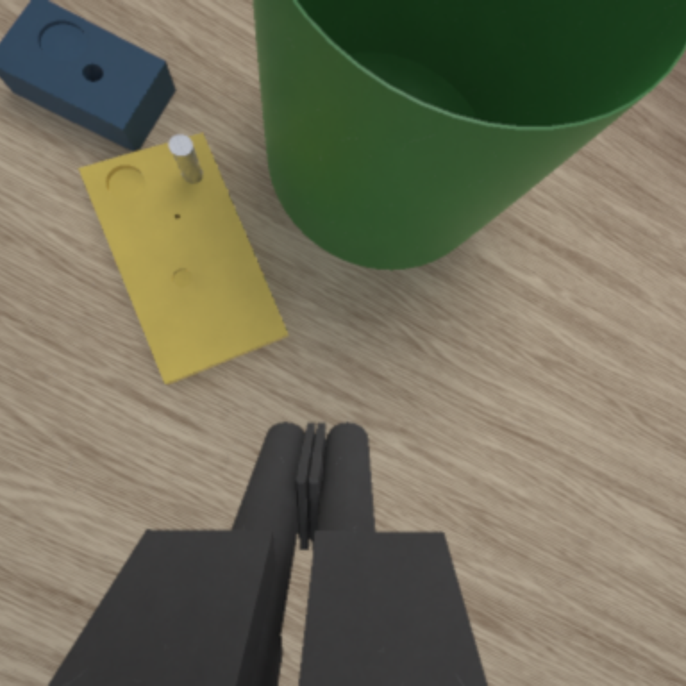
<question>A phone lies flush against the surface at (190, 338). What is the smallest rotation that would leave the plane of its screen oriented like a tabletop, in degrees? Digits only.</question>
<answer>0</answer>
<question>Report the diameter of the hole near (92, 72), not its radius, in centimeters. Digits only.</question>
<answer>1.5</answer>
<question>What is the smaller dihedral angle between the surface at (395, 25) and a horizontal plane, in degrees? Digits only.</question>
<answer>89</answer>
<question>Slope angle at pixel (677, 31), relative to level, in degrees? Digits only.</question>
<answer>90</answer>
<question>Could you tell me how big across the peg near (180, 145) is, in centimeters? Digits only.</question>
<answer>1.6</answer>
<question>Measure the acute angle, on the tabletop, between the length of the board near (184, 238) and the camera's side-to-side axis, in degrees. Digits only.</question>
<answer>66</answer>
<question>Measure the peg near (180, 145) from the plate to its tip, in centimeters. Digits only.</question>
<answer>3.9</answer>
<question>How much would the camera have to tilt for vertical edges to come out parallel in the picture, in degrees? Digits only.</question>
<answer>79</answer>
